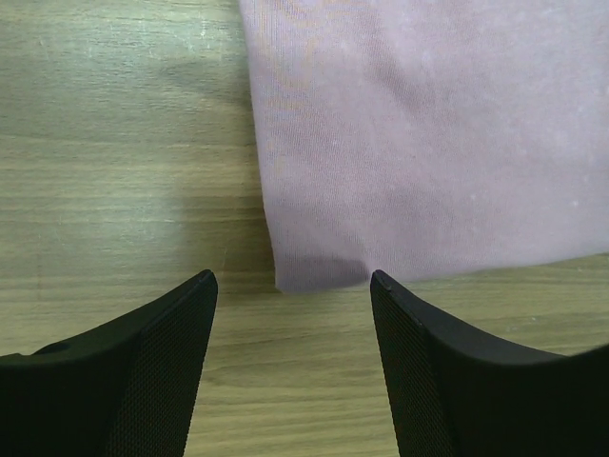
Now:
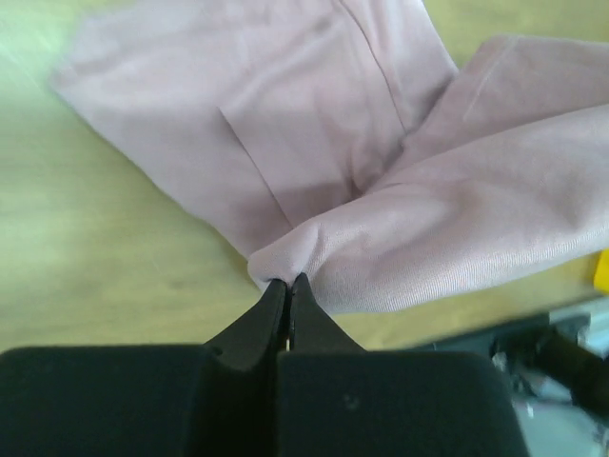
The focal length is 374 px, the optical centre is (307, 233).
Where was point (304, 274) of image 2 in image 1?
moved
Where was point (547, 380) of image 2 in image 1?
out of view
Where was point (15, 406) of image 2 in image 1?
on the gripper
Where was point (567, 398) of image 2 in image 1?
out of view
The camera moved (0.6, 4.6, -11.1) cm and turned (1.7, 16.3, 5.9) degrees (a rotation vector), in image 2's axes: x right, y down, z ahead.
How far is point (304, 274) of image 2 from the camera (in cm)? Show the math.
In image 1: it moved, so can't triangulate
Depth ≈ 13.8 cm
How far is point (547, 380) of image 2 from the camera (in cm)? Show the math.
In image 1: out of view, so can't triangulate
Depth ≈ 48.1 cm
